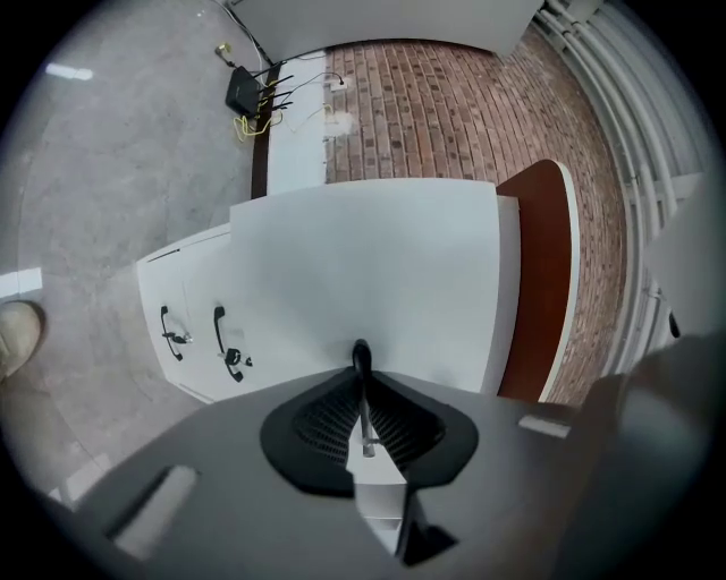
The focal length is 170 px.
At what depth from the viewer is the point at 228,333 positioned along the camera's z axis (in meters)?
0.20

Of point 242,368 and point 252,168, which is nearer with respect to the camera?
point 242,368

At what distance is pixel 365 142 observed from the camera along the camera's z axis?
622 millimetres

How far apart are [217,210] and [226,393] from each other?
0.64 metres

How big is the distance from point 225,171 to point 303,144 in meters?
0.37

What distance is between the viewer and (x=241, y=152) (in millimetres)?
554

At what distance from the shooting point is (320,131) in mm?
620

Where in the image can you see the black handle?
[361,351]

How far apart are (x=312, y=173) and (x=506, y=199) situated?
2.569 feet

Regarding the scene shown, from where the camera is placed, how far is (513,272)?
0.395ft

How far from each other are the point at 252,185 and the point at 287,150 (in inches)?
9.28

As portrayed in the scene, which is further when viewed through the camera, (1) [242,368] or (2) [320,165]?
(2) [320,165]

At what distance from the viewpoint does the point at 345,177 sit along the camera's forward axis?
2.179 ft

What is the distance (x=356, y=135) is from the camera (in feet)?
2.03

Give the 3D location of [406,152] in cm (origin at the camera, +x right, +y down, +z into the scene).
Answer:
(18.7, -58.9, 61.2)

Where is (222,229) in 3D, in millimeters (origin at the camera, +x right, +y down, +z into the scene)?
(-178, -76, 176)

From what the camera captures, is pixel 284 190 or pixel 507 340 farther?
pixel 284 190

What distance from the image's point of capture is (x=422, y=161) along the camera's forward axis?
61.1 centimetres
